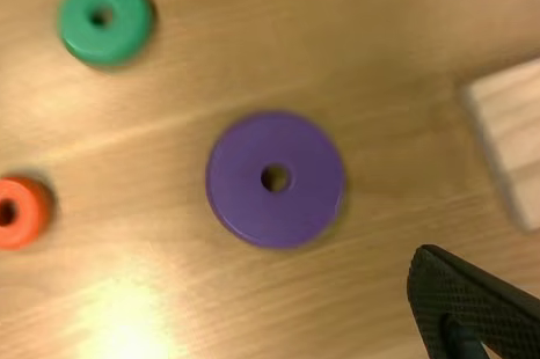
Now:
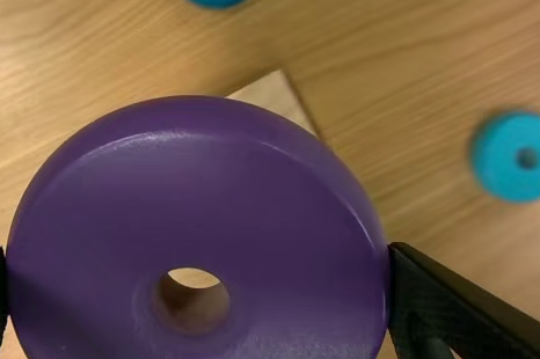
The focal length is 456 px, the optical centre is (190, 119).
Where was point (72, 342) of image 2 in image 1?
out of view
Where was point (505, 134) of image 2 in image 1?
out of view
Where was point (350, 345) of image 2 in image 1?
moved
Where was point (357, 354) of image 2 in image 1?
moved
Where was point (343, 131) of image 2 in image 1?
out of view
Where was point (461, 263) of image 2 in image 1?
out of view
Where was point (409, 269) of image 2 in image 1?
on the gripper
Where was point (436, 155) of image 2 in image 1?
out of view
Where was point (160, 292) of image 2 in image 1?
on the gripper
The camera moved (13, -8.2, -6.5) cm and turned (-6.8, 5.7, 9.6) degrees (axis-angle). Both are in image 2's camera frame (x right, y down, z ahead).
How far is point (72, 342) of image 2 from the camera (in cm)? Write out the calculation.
In image 1: out of view, so can't triangulate
Estimated depth: about 8.8 cm
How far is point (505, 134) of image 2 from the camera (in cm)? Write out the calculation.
In image 1: out of view, so can't triangulate
Estimated depth: about 30.6 cm
